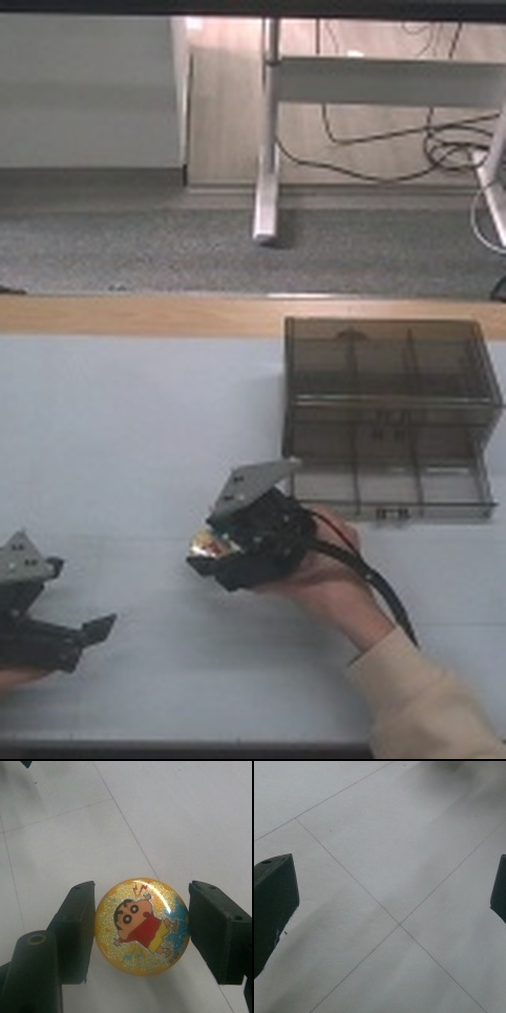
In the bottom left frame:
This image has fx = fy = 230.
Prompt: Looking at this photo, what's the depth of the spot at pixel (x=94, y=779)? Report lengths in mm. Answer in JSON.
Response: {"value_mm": 203}

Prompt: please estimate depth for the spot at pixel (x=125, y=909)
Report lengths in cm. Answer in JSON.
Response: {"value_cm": 8.7}

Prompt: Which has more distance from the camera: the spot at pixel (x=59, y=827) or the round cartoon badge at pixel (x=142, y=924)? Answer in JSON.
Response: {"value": "spot at pixel (x=59, y=827)"}

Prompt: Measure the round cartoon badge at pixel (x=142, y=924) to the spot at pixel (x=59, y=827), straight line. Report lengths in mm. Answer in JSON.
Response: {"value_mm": 125}

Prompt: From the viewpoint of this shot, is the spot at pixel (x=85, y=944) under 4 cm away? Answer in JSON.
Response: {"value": false}

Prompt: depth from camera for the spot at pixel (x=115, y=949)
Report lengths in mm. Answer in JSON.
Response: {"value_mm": 84}

